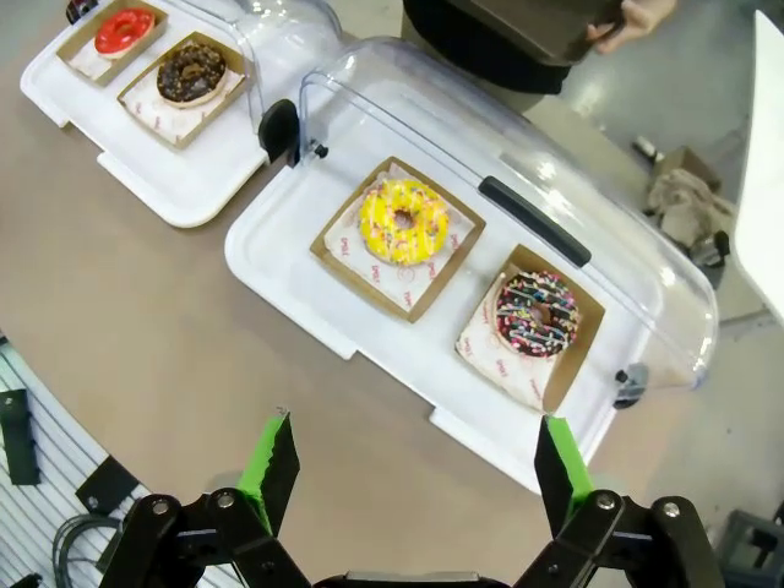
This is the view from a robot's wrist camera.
Query: Which way in the image would the chocolate donut at (537, 315) need to slide to cover the yellow donut at (404, 219), left or right?
Result: Left.
Query: With image rows numbered from the top starting at zero, is the row number of the chocolate donut at (537, 315) smaller than that of the yellow donut at (404, 219)?
Result: No.
Query: If the photo were rotated 180 degrees, would the yellow donut at (404, 219) be to the left or right of the chocolate donut at (537, 315)?
Result: Right.
Query: Reading the photo row by row from the top, which of the yellow donut at (404, 219) or the chocolate donut at (537, 315) would you reach first?
Result: The yellow donut.
